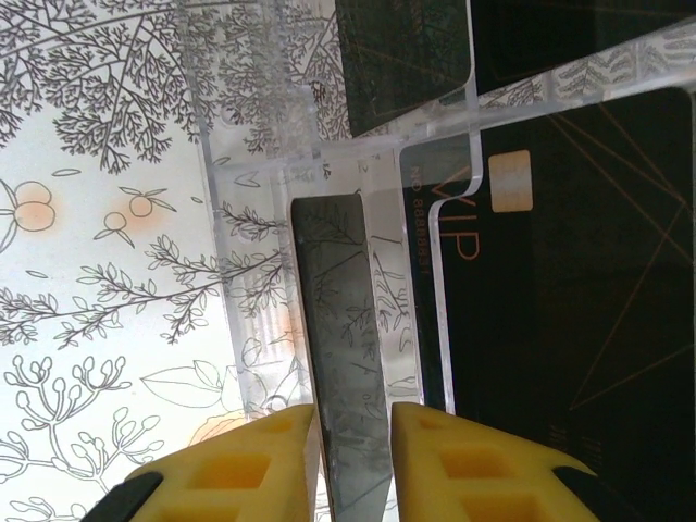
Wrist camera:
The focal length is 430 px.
How far do I need to slide sideways to line up with the thin credit card at pixel [571, 303]?
right by 3.8 cm
How far from the camera would you say the thin credit card at pixel [571, 303] is?
approximately 7.6 cm
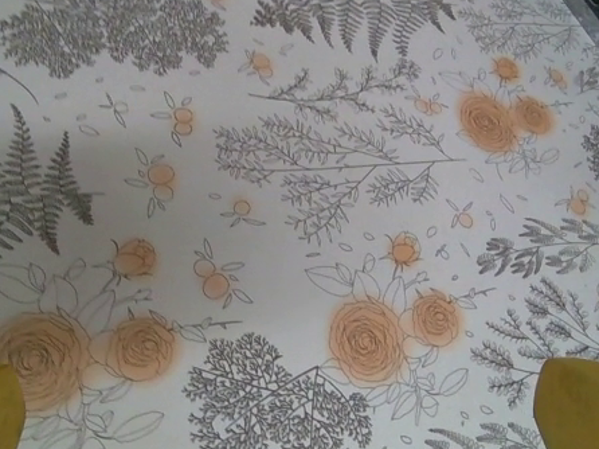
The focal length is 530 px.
How far do I need to slide sideways to line up with the floral cloth at pixel [261, 157]?
left by 0.7 cm
How far from the camera would you say the floral cloth at pixel [261, 157] is?
approximately 27.9 cm
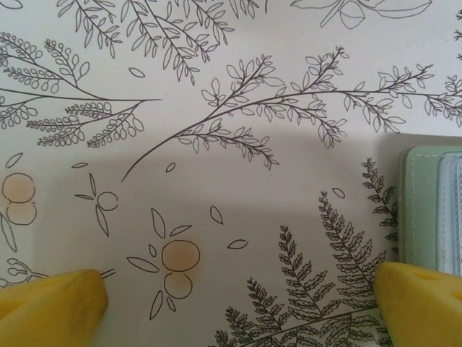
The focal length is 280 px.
How far do I need to slide sideways to line up with the card holder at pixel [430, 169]?
right by 6.4 cm
How far from the camera would you say the card holder is?
approximately 9.3 cm
